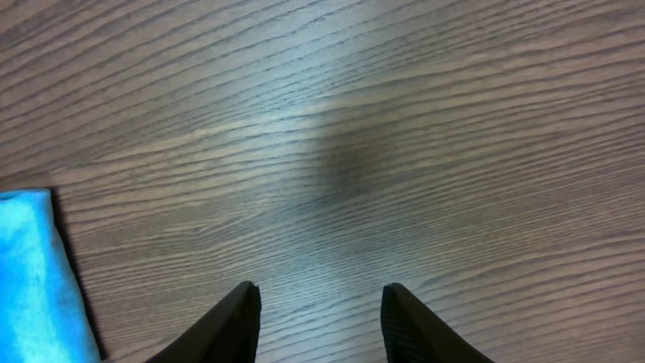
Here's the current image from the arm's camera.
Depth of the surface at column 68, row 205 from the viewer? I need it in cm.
25.9 cm
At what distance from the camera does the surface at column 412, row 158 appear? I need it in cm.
24.4 cm
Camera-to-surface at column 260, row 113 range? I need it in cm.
23.8 cm
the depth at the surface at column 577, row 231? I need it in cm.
25.7 cm
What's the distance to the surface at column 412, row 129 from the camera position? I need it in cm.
23.9 cm
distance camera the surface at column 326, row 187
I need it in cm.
25.1 cm
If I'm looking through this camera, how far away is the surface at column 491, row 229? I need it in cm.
25.8 cm
